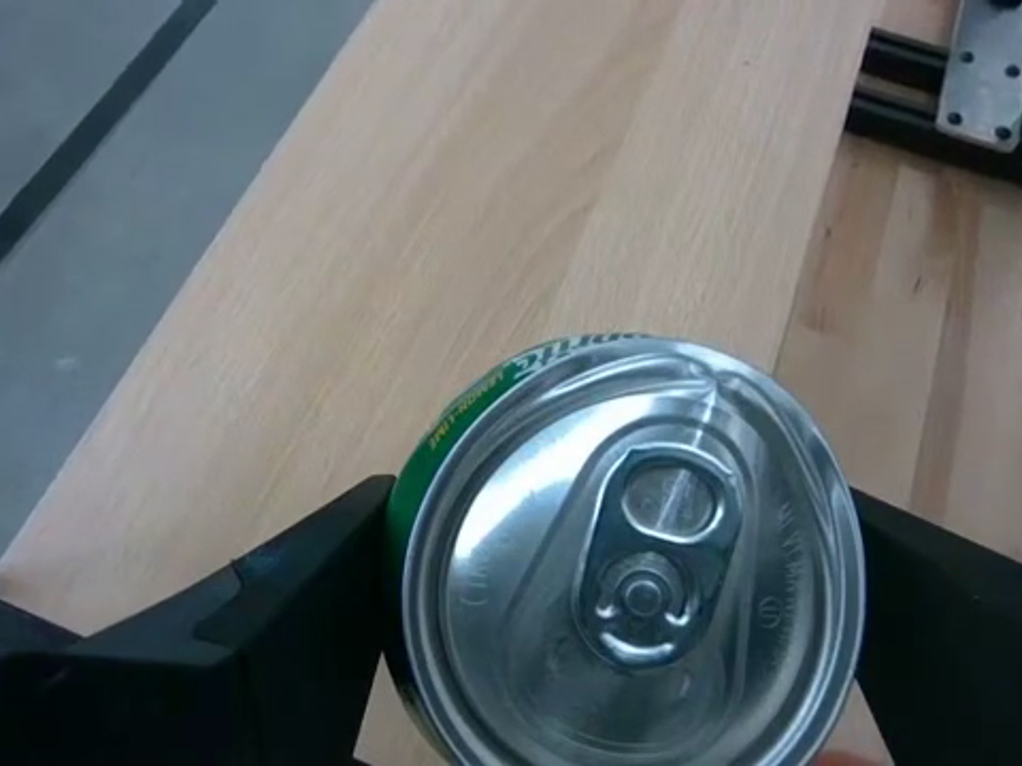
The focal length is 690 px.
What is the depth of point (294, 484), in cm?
20.7
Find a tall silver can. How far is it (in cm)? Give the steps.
Pixel: (627, 530)
Edges: (392, 550), (861, 550)
Apparent span = 861 − 392 = 469 px
Physical span ≈ 5.5 cm
Depth = focal length × physical span ÷ apparent span = 690 × 5.5 ÷ 469 = 8.1 cm
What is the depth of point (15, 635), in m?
0.162
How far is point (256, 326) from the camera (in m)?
0.225
